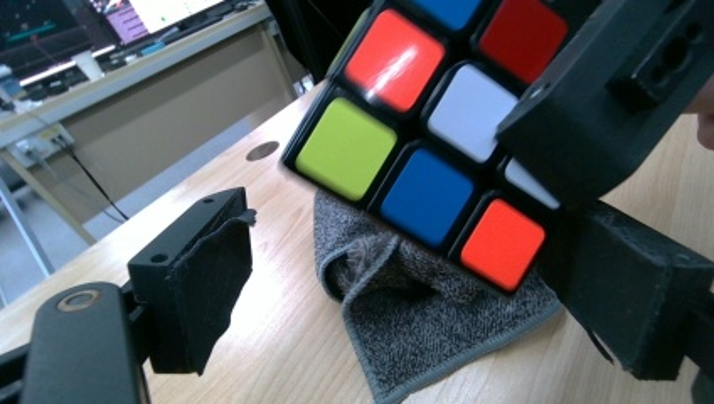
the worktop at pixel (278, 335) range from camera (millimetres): 238
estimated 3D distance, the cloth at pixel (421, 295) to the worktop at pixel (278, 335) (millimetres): 99
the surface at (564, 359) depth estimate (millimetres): 172
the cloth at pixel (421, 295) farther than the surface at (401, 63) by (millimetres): 111
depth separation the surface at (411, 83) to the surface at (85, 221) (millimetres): 1235
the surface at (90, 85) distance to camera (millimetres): 1258
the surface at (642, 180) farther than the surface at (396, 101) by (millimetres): 144
